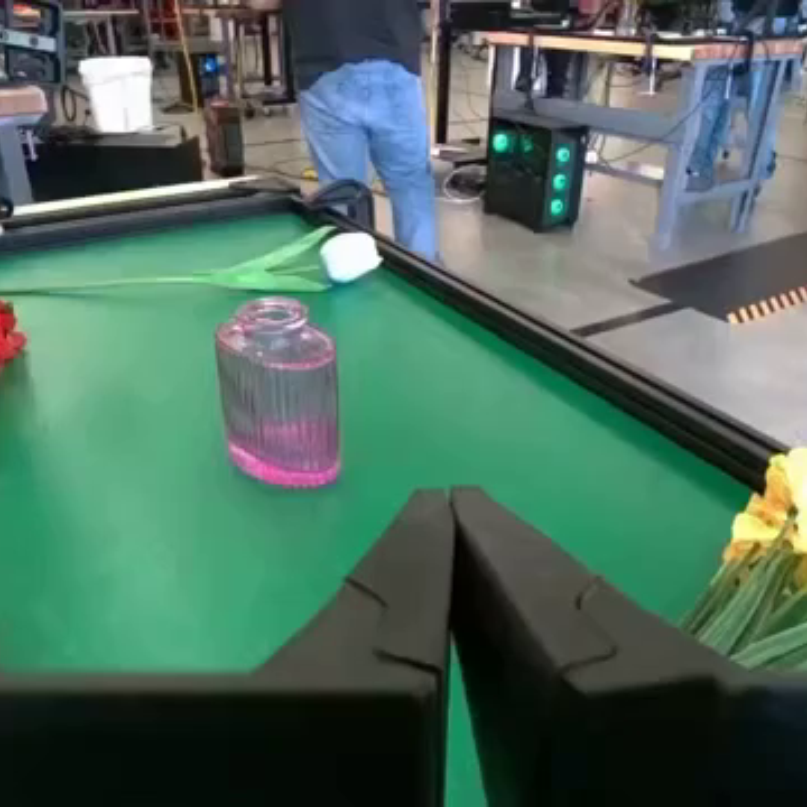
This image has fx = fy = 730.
Prompt: What would the pink ribbed vase measure tip to tip? Use inches. Number only.
Response: 3.6

Prompt: Camera distance of the pink ribbed vase? Use inches. Number only.
Response: 13.2

Prompt: Across, is the pink ribbed vase bigger than 3 inches?
Response: Nope

